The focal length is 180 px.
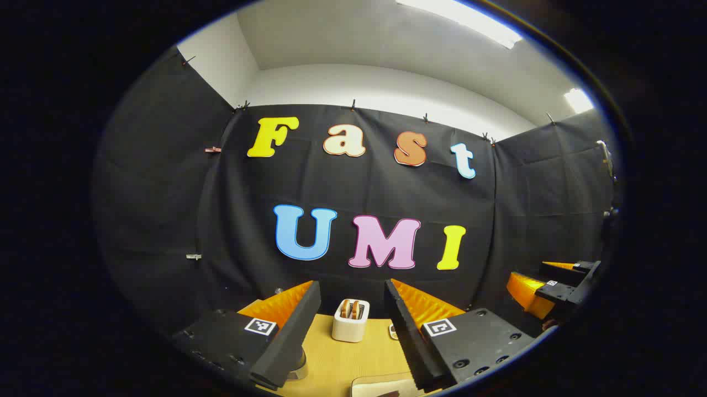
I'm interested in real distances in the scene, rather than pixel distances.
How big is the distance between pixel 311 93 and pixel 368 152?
0.705m

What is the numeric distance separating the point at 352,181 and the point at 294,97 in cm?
85.9

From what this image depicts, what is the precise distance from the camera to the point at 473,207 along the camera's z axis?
2.547 ft

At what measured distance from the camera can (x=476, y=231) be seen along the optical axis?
29.34 inches

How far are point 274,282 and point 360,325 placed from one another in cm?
54.4

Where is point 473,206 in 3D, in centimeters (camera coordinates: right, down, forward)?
(61.7, 2.6, 77.6)

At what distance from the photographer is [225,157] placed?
34.71 inches

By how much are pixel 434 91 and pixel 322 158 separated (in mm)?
1077

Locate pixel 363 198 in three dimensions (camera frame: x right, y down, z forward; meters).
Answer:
(0.042, -0.019, 0.900)

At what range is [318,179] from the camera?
91.7cm

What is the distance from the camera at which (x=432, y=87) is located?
1.038 metres

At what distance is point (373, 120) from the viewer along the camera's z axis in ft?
3.108

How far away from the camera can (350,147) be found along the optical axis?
3.091 ft

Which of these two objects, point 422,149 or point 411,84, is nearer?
point 422,149

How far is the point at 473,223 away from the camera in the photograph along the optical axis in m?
0.757

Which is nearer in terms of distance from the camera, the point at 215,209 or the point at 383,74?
the point at 215,209

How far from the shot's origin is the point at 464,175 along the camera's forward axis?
805 millimetres

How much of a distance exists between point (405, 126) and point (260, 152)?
35.11 inches

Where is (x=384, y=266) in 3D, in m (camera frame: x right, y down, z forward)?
(0.144, 0.366, 0.828)

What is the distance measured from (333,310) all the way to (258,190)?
2.847ft

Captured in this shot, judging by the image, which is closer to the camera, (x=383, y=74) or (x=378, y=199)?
(x=378, y=199)
